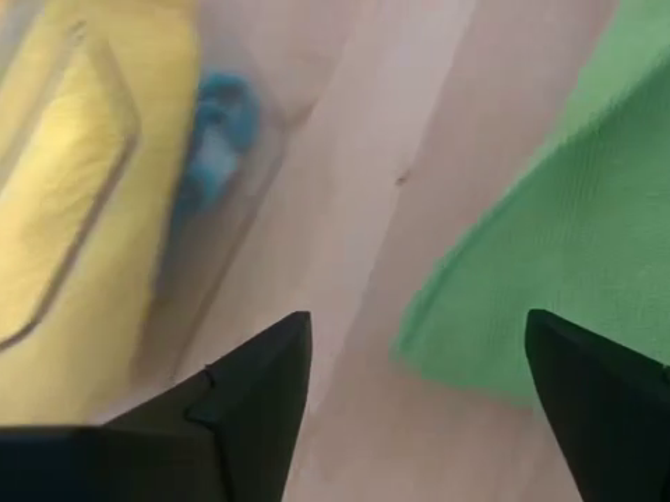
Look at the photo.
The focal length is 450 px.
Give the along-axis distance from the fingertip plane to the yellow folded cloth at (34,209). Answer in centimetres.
2.0 cm

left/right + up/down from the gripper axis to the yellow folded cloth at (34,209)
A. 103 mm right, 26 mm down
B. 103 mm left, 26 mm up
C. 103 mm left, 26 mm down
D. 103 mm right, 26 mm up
B

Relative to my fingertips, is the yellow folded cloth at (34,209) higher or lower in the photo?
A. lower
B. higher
B

